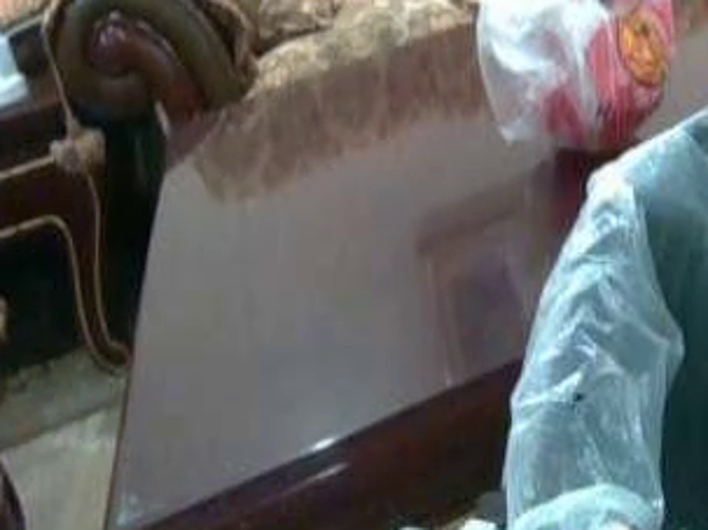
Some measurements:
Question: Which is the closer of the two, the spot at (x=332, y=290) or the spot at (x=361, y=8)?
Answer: Between the spot at (x=332, y=290) and the spot at (x=361, y=8), the one more in the foreground is the spot at (x=332, y=290).

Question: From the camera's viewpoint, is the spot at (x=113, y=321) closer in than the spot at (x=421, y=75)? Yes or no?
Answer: No

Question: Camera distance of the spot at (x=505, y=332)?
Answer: From the lens, the spot at (x=505, y=332) is about 23.1 in away.

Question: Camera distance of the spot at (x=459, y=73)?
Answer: Measured from the camera, the spot at (x=459, y=73) is 44.1 in away.

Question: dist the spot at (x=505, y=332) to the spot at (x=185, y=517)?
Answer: A string stretched from the spot at (x=505, y=332) to the spot at (x=185, y=517) would measure 9.8 in.

